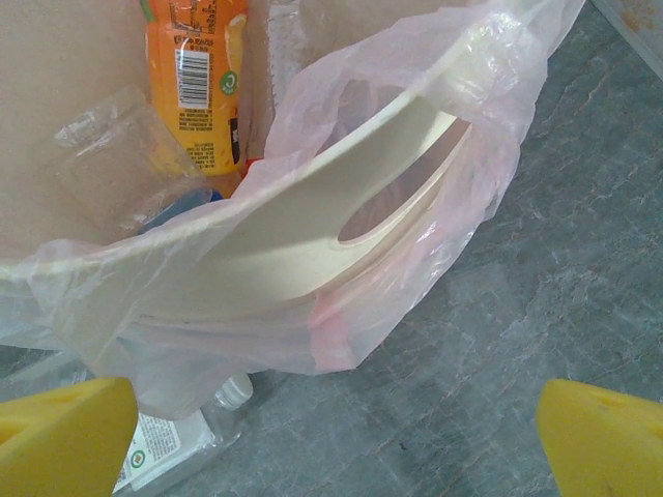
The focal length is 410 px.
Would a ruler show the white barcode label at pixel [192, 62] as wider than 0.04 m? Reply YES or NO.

NO

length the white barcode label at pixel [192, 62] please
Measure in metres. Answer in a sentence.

That's around 0.033 m.

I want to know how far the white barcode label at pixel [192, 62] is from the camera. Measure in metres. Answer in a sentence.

It's roughly 0.240 m from the lens.

